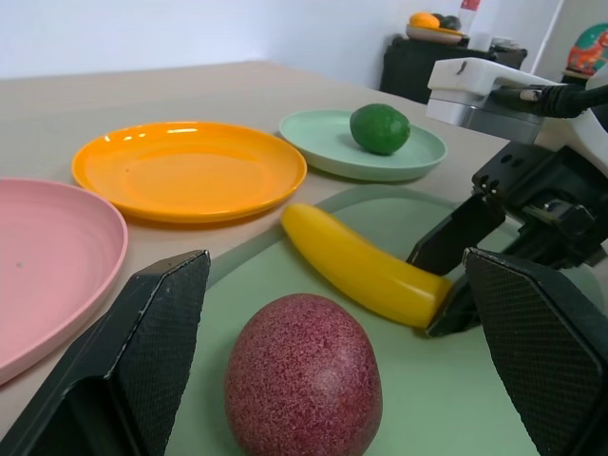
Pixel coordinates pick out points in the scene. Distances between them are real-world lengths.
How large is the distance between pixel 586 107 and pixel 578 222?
5.6cm

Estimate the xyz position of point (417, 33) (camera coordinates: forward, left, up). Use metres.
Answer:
(1.205, -0.367, 0.641)

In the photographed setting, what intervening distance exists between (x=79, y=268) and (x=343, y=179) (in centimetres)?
24.3

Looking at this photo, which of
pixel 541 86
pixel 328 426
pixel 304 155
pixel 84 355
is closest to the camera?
pixel 84 355

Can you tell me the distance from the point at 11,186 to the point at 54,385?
28.0 centimetres

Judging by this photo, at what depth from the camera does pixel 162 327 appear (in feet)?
0.234

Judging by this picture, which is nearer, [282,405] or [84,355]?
[84,355]

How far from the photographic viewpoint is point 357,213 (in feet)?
1.021

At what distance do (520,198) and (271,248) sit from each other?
0.151 meters

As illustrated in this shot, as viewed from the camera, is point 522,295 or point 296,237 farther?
point 296,237

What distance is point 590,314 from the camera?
6.4cm

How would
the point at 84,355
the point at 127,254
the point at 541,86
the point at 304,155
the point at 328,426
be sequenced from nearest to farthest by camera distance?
1. the point at 84,355
2. the point at 328,426
3. the point at 541,86
4. the point at 127,254
5. the point at 304,155

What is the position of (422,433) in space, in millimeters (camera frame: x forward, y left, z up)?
(151, -48, -83)

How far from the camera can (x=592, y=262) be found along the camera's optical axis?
168mm

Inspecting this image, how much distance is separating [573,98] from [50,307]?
9.66 inches

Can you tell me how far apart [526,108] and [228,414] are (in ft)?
0.506

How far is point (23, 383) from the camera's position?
158 millimetres

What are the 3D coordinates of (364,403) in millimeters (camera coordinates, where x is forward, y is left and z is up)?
(119, -19, -55)

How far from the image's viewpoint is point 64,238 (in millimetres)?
238

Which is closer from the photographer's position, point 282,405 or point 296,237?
point 282,405

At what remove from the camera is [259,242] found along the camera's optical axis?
0.867ft

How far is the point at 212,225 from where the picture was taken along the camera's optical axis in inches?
10.97

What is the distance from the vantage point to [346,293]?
22.0 cm
